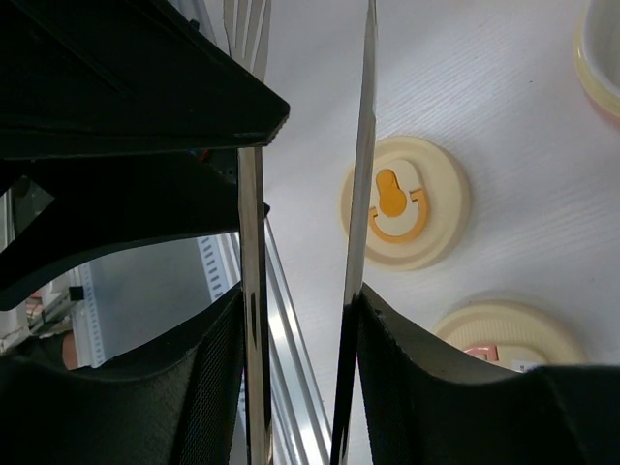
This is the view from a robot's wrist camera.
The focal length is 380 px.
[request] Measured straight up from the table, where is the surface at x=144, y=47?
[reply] 26.7 centimeters
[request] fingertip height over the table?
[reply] 19.8 centimeters
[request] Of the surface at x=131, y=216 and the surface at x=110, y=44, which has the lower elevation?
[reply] the surface at x=131, y=216
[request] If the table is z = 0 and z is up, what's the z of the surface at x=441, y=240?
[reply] 1.6 centimeters
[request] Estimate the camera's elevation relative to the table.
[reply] 31.2 centimeters
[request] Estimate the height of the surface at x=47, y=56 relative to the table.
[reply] 28.4 centimeters
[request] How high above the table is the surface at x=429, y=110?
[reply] 0.0 centimeters
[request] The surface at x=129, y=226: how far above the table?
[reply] 23.8 centimeters
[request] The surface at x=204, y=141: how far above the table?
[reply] 25.7 centimeters
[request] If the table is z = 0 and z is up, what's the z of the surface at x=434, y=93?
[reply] 0.0 centimeters
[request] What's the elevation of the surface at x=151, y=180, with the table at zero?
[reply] 22.8 centimeters
